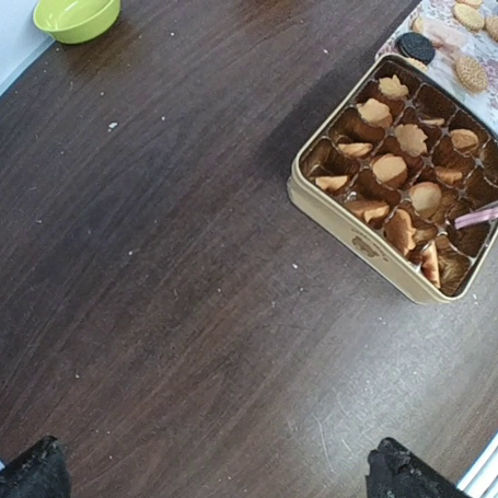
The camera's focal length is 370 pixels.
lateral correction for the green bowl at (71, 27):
left
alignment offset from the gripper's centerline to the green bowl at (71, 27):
left 17 cm / up 20 cm
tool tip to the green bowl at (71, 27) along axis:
35 cm
